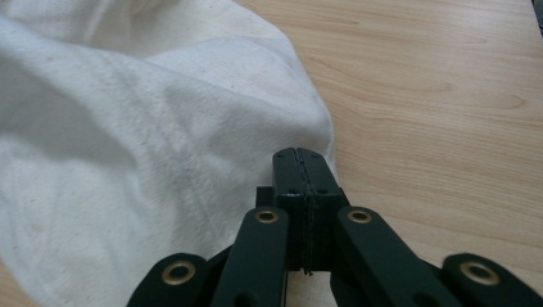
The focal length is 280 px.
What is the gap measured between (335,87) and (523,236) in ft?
0.42

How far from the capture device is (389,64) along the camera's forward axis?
203 millimetres

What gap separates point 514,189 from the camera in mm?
142

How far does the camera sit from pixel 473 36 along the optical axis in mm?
219

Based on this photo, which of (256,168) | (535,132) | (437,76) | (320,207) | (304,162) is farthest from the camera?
(437,76)

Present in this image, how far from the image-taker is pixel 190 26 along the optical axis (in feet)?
0.75

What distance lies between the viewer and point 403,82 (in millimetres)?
191

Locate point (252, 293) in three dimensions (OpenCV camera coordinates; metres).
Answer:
(-0.003, 0.024, 0.047)

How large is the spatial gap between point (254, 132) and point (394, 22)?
18.6 centimetres

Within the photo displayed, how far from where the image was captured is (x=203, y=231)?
0.11 m

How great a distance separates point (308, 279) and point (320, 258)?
4.9 cm

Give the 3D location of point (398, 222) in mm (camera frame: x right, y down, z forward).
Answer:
(61, 34, 134)

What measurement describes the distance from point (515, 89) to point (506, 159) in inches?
2.52

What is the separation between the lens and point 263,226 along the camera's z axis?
0.223 feet

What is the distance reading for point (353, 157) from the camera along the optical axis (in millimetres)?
157

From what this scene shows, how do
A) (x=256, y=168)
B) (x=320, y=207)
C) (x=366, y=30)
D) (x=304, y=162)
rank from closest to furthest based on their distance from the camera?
(x=320, y=207) < (x=304, y=162) < (x=256, y=168) < (x=366, y=30)

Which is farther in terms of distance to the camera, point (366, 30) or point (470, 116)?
point (366, 30)

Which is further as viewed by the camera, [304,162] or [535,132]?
[535,132]

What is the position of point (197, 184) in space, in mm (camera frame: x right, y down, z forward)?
(-29, 12, 107)

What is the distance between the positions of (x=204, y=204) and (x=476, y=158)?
14.8 cm

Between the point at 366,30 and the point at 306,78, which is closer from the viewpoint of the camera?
the point at 306,78

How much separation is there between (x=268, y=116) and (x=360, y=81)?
95mm

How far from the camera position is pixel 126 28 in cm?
21.9
